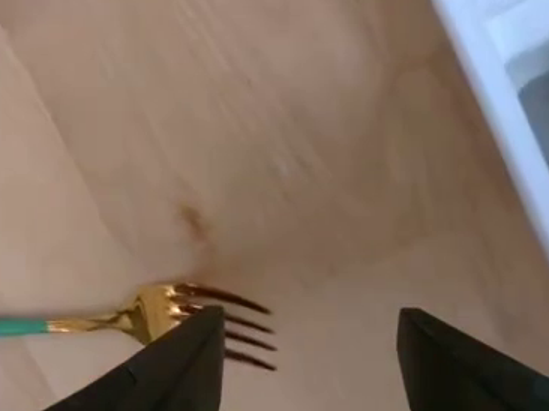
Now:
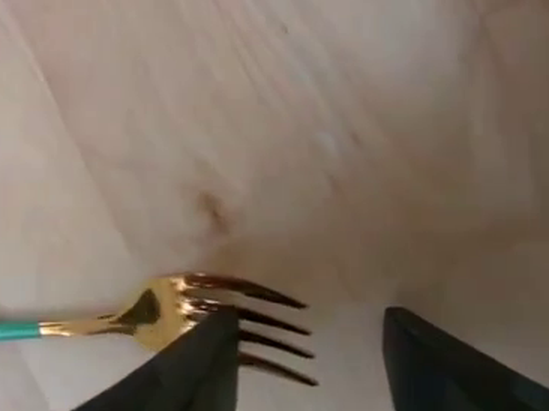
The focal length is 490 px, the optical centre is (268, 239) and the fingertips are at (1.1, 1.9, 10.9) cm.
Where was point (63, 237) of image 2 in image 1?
[65, 248]
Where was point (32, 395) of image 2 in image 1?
[36, 381]
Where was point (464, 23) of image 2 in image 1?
[380, 82]
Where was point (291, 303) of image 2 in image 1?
[260, 309]
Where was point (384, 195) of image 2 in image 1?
[326, 211]
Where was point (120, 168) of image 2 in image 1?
[114, 187]
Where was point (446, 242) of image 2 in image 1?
[371, 249]
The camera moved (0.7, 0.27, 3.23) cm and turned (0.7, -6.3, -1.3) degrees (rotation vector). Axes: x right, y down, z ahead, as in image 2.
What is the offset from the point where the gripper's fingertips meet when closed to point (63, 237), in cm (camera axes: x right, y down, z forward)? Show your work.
In image 1: (65, 248)
Lens distortion: small
With the camera's turn undone = (65, 248) rotated by (-0.7, 6.3, 1.3) degrees = (125, 250)
Parallax in x = 125 - 63 = 62 px
Pixels from centre = 125 - 268 = -143 px
Depth = (focal length * move right - pixels from centre * move ahead) / parallax = (490 * 0.7 - (-143) * 3.23) / 62 = (343 - (-461.89)) / 62 = 804.89 / 62 = 13.0 cm
Right of the camera = (x - centre x) * depth / focal length = (63 - 268) * 13.0 / 490 = -5.4 cm
Down from the camera = (y - centre y) * depth / focal length = (237 - 239) * 13.0 / 490 = -0.1 cm
From the fingertips = (right, down, depth) - fingertips = (-5.4, -0.1, 13.0) - (1.1, 1.9, 10.9) = (-6.5, -2.0, 2.1) cm
If I closed now, would that point be between the fingertips? no
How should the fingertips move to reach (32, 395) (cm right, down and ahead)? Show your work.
In image 1: (36, 381)
Lens distortion: small
With the camera's turn undone = (36, 381) rotated by (-0.7, 6.3, 1.3) degrees = (95, 377)
Parallax in x = 95 - 32 = 63 px
Pixels from centre = 95 - 268 = -173 px
Depth = (focal length * move right - pixels from centre * move ahead) / parallax = (490 * 0.7 - (-173) * 3.23) / 63 = (343 - (-558.79)) / 63 = 901.79 / 63 = 14.3 cm
Right of the camera = (x - centre x) * depth / focal length = (32 - 268) * 14.3 / 490 = -6.9 cm
Down from the camera = (y - centre y) * depth / focal length = (395 - 239) * 14.3 / 490 = 4.6 cm
From the fingertips = (right, down, depth) - fingertips = (-6.9, 4.6, 14.3) - (1.1, 1.9, 10.9) = (-8.0, 2.7, 3.4) cm
If I closed now, would that point be between the fingertips? no
